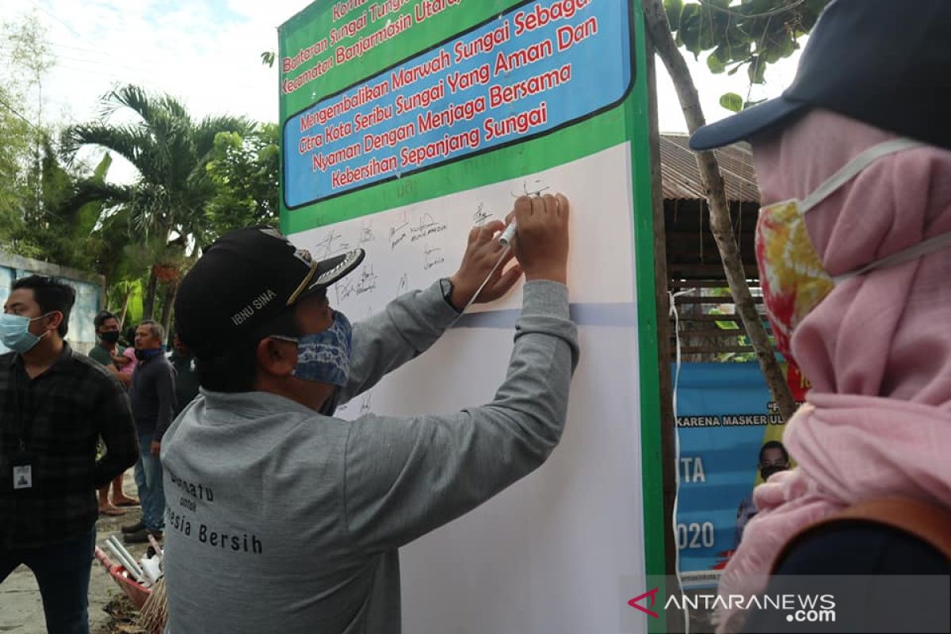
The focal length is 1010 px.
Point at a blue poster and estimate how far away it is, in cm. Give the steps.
Position in the image: (722, 460)
Endpoints: (703, 586), (735, 363)
Size in the image = √((735 − 703)² + (586 − 363)²) = 225 px
Physical size ≈ 98.1 cm
Depth = focal length × physical size / size in the image = 1010 × 98.1 / 225 = 440.4 cm
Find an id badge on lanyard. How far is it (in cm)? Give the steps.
Position in the image: (22, 452)
Endpoints: (14, 371), (24, 489)
Size in the image = √((24 − 14)² + (489 − 371)²) = 118 px
Physical size ≈ 34.0 cm
Depth = focal length × physical size / size in the image = 1010 × 34.0 / 118 = 291.0 cm
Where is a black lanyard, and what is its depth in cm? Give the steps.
Position in the image: (21, 405)
Endpoints: (19, 359), (24, 452)
Size in the image = √((24 − 19)² + (452 − 359)²) = 93 px
Physical size ≈ 27.2 cm
Depth = focal length × physical size / size in the image = 1010 × 27.2 / 93 = 295.4 cm
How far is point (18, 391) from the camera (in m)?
2.963
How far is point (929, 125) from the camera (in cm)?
131.2
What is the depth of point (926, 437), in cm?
127.0
